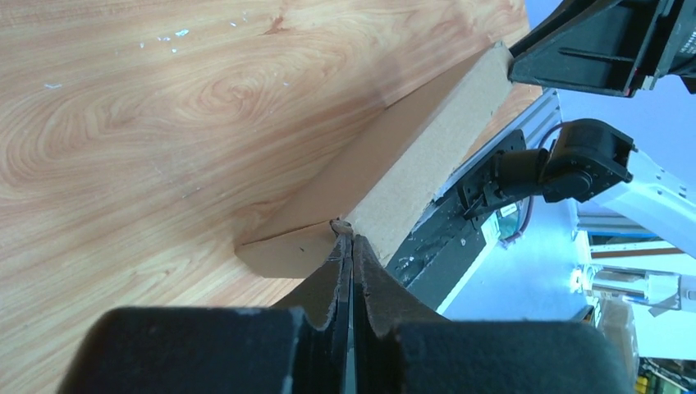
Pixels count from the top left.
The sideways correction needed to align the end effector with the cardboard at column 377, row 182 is 0.012m right.
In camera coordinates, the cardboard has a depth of 0.159m.
